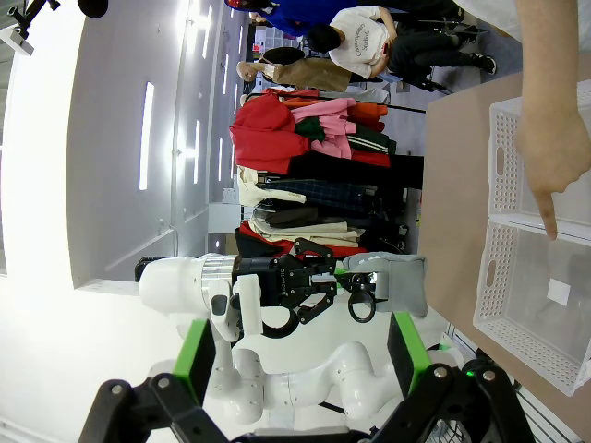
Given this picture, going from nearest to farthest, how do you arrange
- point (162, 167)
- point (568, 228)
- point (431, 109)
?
point (568, 228) → point (431, 109) → point (162, 167)

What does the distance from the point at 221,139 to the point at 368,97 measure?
327.4cm

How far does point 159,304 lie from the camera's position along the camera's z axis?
0.493 m

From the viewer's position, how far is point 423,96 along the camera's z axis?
253.2 centimetres

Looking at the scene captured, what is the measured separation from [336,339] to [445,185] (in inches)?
54.22

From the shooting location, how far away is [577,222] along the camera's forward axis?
0.391 metres

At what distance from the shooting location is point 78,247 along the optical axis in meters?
1.840

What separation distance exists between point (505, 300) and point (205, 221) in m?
5.290

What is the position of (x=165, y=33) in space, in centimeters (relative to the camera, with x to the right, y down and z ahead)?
(-136.3, -202.2, 292.3)

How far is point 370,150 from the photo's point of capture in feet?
6.049

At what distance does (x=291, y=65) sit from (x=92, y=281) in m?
2.364

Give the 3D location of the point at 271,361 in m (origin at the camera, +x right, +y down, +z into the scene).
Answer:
(-0.151, 0.818, 1.925)

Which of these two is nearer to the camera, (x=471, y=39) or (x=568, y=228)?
(x=568, y=228)

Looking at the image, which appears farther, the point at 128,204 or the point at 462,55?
the point at 128,204

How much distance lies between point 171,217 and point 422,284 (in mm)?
3807

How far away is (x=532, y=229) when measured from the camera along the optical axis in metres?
0.428

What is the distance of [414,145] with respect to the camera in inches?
105.98

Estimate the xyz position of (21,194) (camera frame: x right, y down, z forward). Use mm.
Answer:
(-1747, -207, 1617)

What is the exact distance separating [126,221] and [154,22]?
6.263ft

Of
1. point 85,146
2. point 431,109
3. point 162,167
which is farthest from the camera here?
point 162,167

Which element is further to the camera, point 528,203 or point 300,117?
point 300,117

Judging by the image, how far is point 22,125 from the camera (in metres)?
1.547

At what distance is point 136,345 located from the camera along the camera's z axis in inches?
72.20
